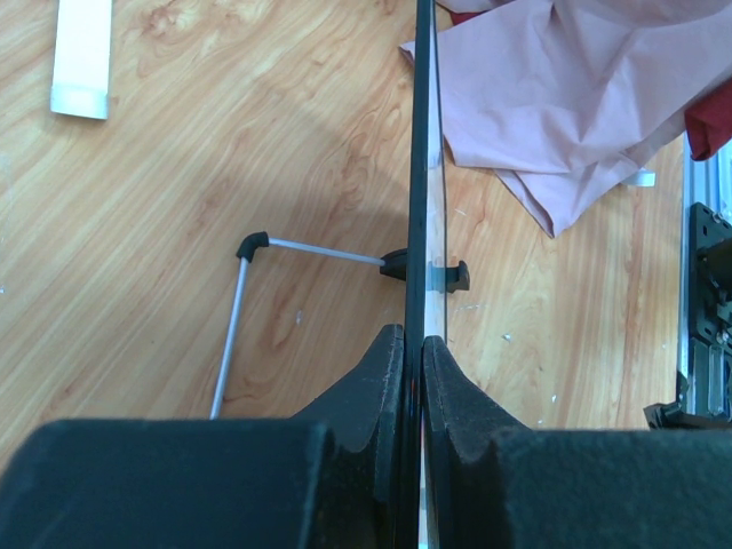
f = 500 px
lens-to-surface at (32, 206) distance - 12.1 inches
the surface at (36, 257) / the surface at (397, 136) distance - 11.1 inches
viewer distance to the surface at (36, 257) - 11.7 inches
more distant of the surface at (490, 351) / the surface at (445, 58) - the surface at (445, 58)
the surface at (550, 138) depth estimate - 18.2 inches
